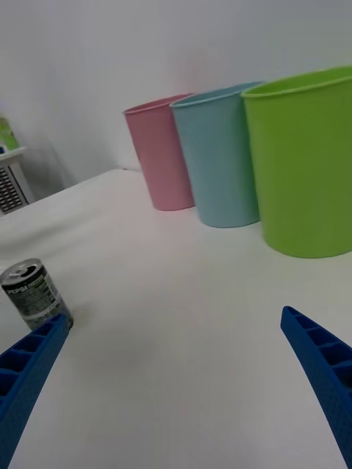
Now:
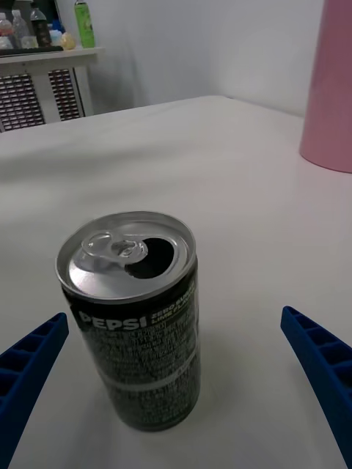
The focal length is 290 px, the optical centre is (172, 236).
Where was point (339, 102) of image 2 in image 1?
[153, 175]
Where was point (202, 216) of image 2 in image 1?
[88, 256]
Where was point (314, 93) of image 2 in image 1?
[143, 171]
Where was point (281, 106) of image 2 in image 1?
hidden
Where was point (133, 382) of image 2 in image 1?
[33, 313]
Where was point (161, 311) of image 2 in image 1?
[30, 283]
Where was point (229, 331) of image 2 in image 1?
[90, 302]
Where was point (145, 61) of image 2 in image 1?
[62, 151]
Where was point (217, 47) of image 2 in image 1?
[105, 138]
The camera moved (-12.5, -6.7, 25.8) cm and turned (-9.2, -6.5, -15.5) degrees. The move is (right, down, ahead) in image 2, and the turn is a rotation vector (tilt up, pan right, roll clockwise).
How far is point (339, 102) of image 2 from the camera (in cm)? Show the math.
Same point in image 1: (153, 175)
Lens distortion: small
Without the rotation = (153, 175) rotated by (9.2, 6.5, 15.5) degrees = (210, 126)
Shift in x = 210 − 339 = -129 px
Pixels from centre = 210 − 172 = 38 px
Depth = (focal length × move right − pixels from centre × move ahead) ÷ shift = (290 × (-12.5) − 38 × 25.8) ÷ (-129) = (-3625 − 980.4) ÷ (-129) = -4605.4 ÷ (-129) = 35.7 cm
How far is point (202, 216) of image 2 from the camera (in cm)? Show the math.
Same point in image 1: (88, 256)
Lens distortion: small
Without the rotation = (88, 256) rotated by (9.2, 6.5, 15.5) degrees = (126, 192)
Shift in x = 126 − 202 = -76 px
Pixels from centre = 126 − 172 = -46 px
Depth = (focal length × move right − pixels from centre × move ahead) ÷ shift = (290 × (-12.5) − (-46) × 25.8) ÷ (-76) = (-3625 − (-1186.8)) ÷ (-76) = -2438.2 ÷ (-76) = 32.1 cm
